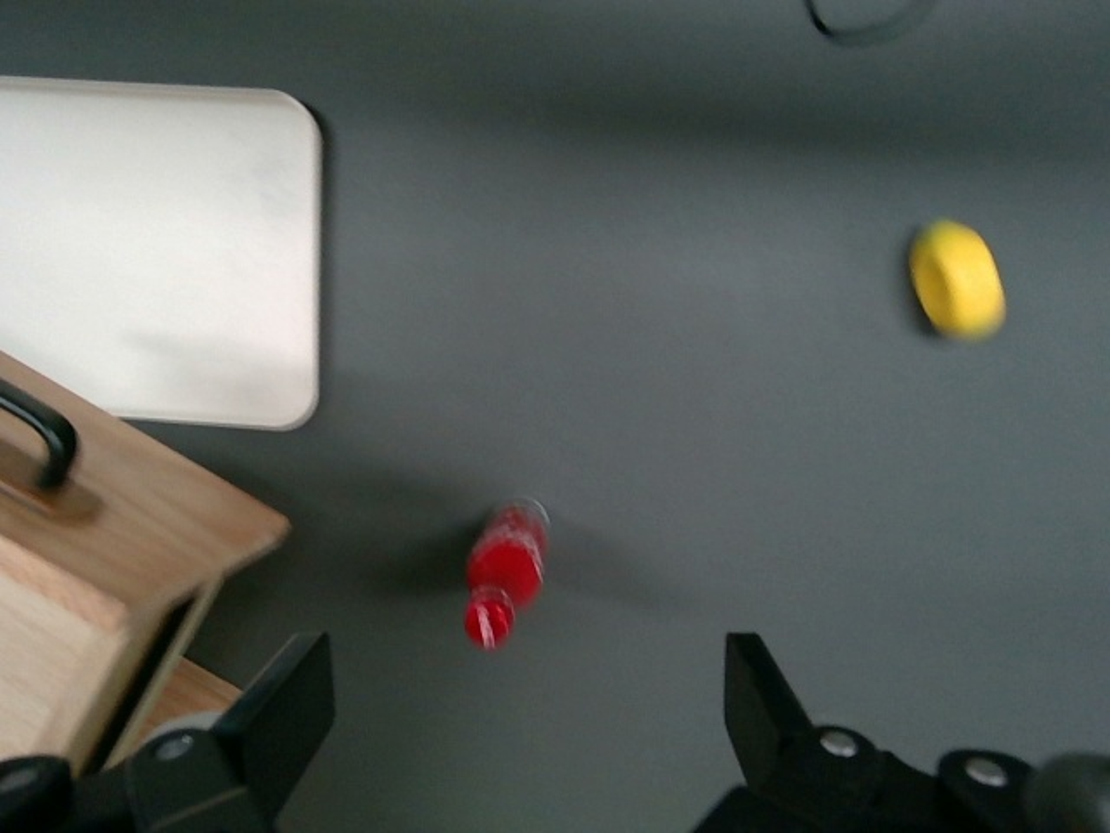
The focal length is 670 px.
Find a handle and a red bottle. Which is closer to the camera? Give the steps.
Handle: pixel (56, 429), depth ≈ 30.3 cm
Red bottle: pixel (507, 556), depth ≈ 45.7 cm
Comparison: 30.3 < 45.7
Closer: handle
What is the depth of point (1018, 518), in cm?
57.1
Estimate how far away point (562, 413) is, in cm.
56.7
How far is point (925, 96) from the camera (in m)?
0.53
